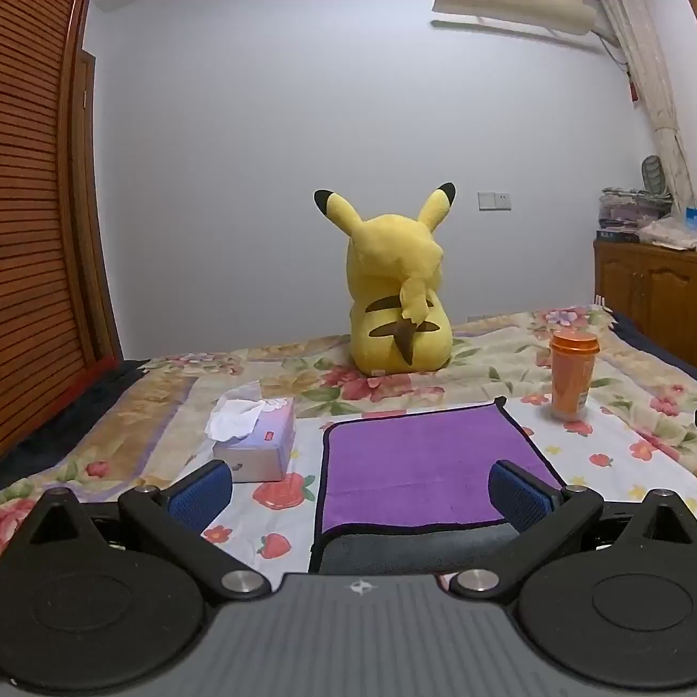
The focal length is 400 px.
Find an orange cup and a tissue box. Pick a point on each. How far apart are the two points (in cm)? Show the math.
Orange cup: pixel (575, 349), depth ≈ 53.5 cm
Tissue box: pixel (259, 455), depth ≈ 49.0 cm
Offset across the image ≈ 46.9 cm
Depth offset = 53.5 − 49.0 = 4.5 cm
Straight-line distance = √(offset across the image² + depth offset²) = √(46.9² + 4.5²) = 47.1 cm
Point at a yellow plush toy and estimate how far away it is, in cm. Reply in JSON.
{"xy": [399, 323], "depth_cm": 82.6}
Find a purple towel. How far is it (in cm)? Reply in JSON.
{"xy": [411, 470], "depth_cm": 50.0}
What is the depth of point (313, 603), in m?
0.054
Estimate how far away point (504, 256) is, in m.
1.846
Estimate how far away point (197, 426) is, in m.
0.701
